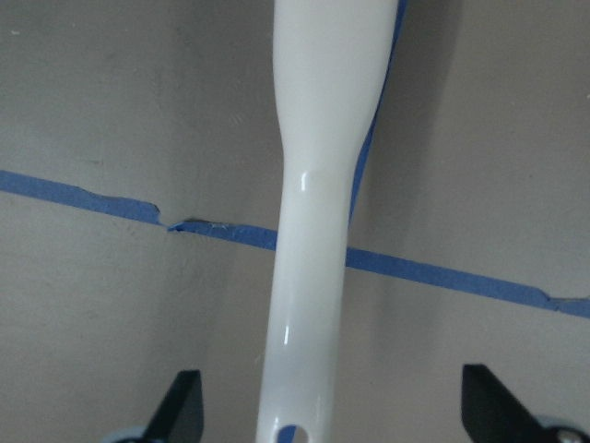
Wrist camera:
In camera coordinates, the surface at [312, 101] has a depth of 0.135 m.
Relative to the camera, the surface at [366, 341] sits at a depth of 0.216 m.
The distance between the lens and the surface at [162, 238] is 0.205 m.
